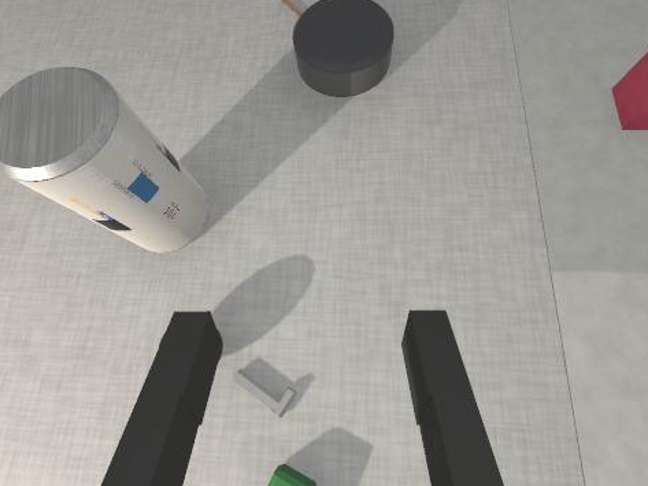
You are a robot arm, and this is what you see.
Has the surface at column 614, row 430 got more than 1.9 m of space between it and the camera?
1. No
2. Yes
1. No
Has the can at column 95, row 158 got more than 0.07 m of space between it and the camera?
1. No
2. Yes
2. Yes
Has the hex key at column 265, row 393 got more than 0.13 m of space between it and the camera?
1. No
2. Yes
2. Yes
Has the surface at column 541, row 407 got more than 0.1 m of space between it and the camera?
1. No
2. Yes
2. Yes
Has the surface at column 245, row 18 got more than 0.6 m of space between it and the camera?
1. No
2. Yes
1. No
